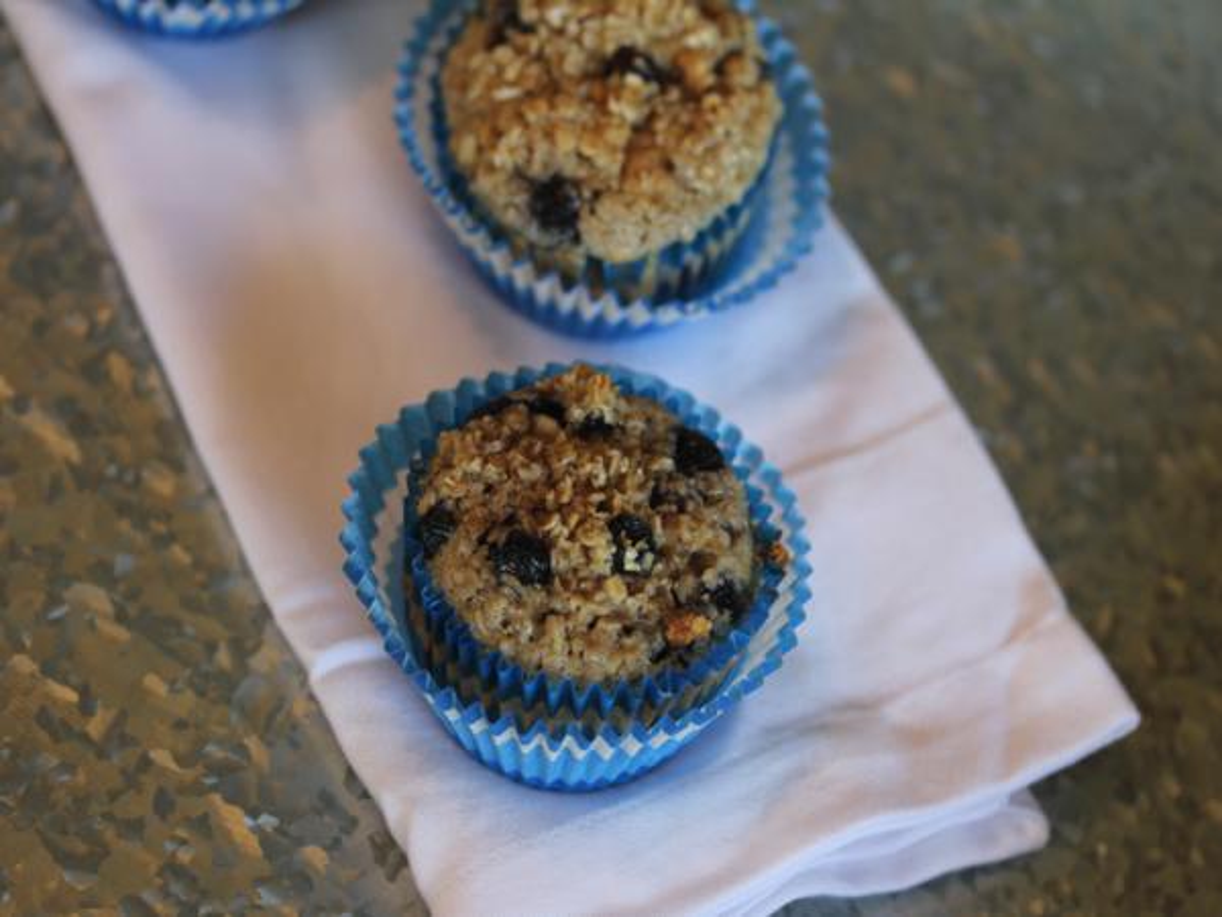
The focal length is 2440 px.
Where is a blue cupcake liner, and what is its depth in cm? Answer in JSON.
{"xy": [487, 716], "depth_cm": 41.3}
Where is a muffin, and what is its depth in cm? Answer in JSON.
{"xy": [622, 549], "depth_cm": 40.3}
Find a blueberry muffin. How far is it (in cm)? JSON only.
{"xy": [585, 530], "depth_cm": 40.2}
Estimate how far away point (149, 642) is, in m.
0.430
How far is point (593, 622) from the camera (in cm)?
40.1
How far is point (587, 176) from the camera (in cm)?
44.8
